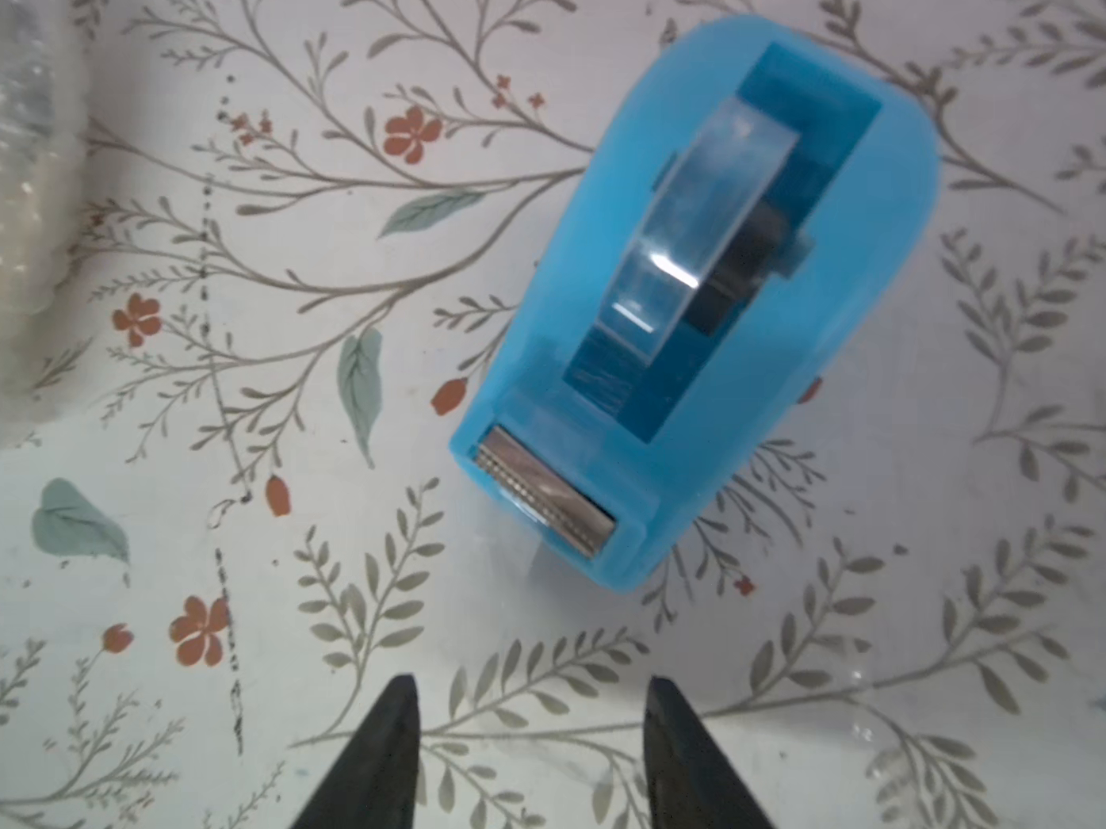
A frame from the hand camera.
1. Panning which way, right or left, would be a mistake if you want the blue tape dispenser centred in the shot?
Left.
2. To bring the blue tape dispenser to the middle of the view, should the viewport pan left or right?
Right.
